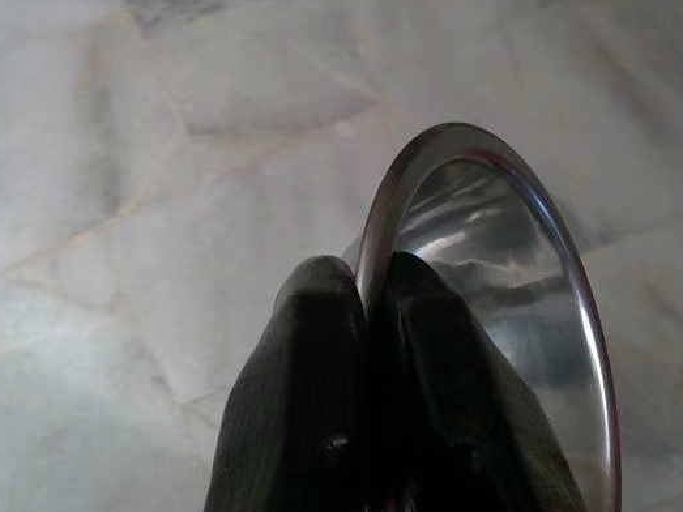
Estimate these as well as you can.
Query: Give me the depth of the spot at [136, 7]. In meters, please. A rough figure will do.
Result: 0.71 meters
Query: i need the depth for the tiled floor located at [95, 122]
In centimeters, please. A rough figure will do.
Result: 68 centimeters
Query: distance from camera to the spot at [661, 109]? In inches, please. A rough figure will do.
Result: 31 inches
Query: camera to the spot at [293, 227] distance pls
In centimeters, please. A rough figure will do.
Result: 68 centimeters
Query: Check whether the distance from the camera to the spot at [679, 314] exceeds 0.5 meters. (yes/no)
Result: yes
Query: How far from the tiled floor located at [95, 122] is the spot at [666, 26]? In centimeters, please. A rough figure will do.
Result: 84 centimeters
